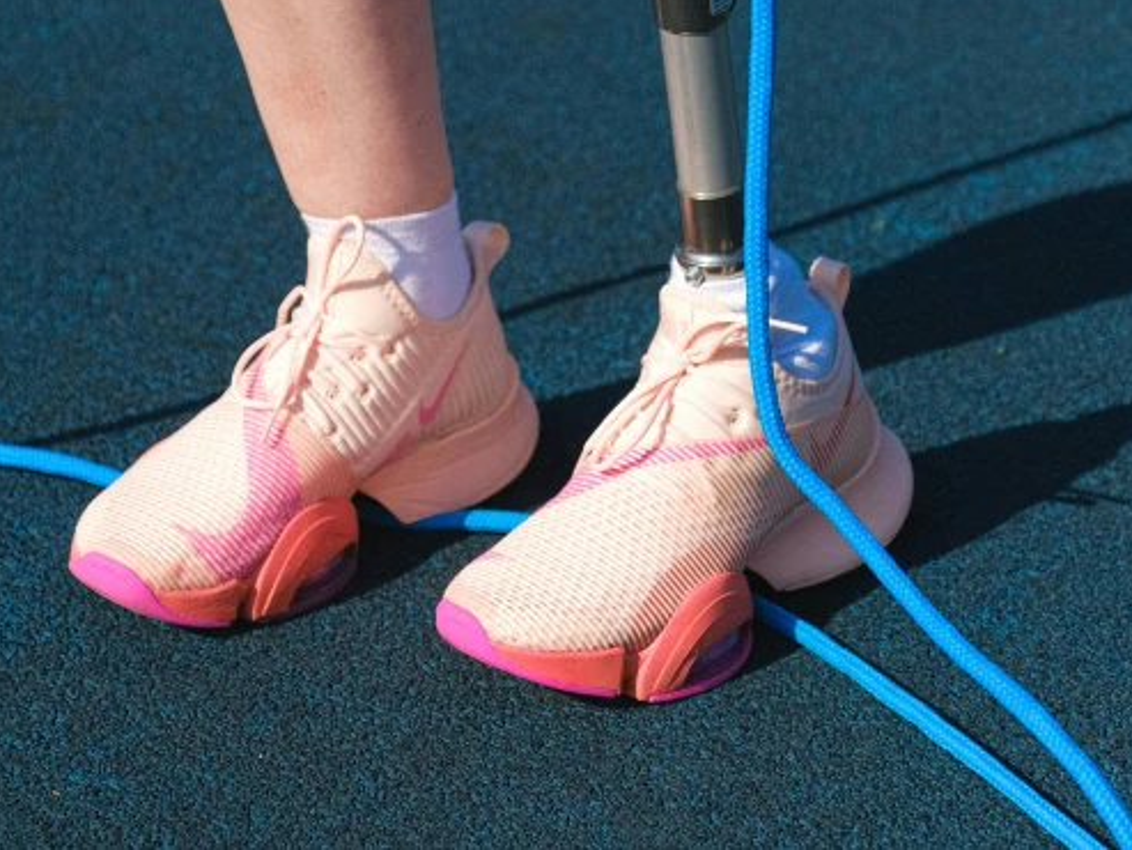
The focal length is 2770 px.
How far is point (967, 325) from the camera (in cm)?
138.9
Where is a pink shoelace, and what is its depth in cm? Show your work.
Position in the image: (308, 338)
Opposite edges: (269, 437), (359, 219)
Span in pixels = √((359 - 269)² + (437 - 219)²) = 236 px
Actual span ≈ 10.5 cm
Distance = focal length · actual span / span in pixels = 2770 · 10.5 / 236 = 123.2 cm
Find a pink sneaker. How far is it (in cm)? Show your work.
Position in the image: (680, 518)
Opposite edges: (501, 669), (855, 361)
Span in pixels = √((855 - 501)² + (669 - 361)²) = 469 px
Actual span ≈ 20.1 cm
Distance = focal length · actual span / span in pixels = 2770 · 20.1 / 469 = 118.7 cm
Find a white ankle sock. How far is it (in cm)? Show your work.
Position in the image: (419, 256)
Opposite edges: (299, 214), (471, 286)
Span in pixels = √((471 - 299)² + (286 - 214)²) = 186 px
Actual span ≈ 8.2 cm
Distance = focal length · actual span / span in pixels = 2770 · 8.2 / 186 = 122.1 cm
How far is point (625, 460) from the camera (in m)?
1.20
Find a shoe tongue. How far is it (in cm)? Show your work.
Position in the image: (726, 359)
Opposite edges: (667, 286), (745, 403)
Span in pixels = √((745 - 667)² + (403 - 286)²) = 141 px
Actual span ≈ 6.1 cm
Distance = focal length · actual span / span in pixels = 2770 · 6.1 / 141 = 119.8 cm
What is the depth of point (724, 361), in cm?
119.9
